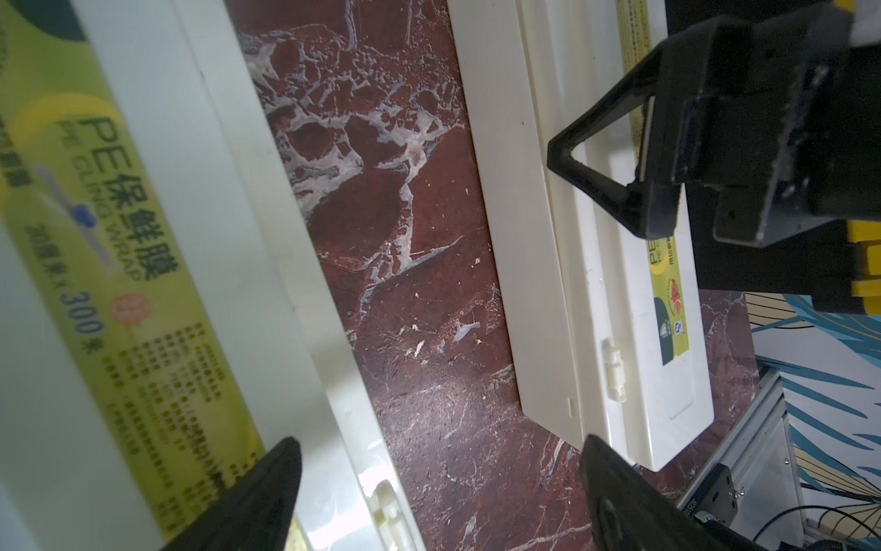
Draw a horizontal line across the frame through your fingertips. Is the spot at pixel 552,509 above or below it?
below
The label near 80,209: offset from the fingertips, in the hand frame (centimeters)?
left 9.4 cm, up 6.6 cm, forward 1.7 cm
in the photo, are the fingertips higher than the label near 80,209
no
